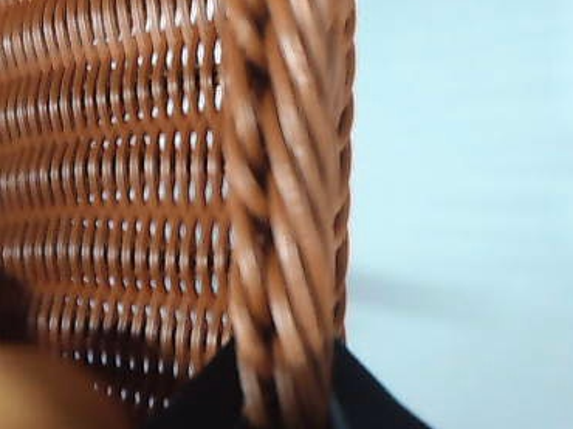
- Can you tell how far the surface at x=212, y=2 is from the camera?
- Its depth is about 17.7 centimeters.
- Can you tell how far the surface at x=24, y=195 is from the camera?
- Its depth is about 21.4 centimeters.
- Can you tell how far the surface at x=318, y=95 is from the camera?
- Its depth is about 9.3 centimeters.
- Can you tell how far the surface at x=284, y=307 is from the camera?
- Its depth is about 9.6 centimeters.
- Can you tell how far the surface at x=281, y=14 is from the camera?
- Its depth is about 9.2 centimeters.
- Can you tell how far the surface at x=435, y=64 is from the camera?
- Its depth is about 32.1 centimeters.
